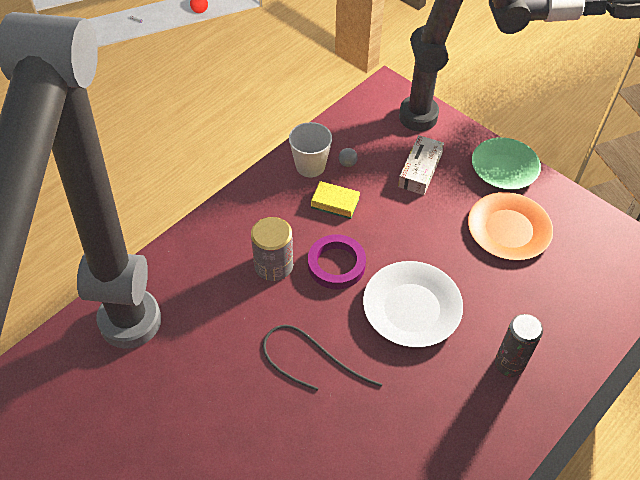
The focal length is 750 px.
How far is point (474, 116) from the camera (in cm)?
269.9
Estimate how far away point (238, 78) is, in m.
2.804
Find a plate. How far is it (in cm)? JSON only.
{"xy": [413, 304], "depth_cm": 138.3}
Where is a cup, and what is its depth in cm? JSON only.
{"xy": [310, 142], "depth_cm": 157.0}
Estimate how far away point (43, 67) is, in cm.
88.1
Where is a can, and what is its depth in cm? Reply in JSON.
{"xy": [272, 248], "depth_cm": 132.7}
